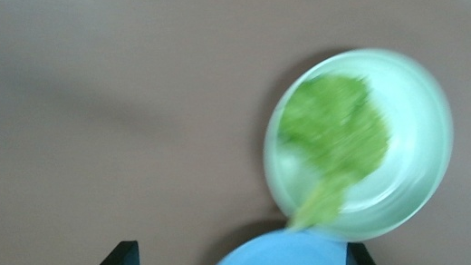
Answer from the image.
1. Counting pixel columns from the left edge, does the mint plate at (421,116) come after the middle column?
yes
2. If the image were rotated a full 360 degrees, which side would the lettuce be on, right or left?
right
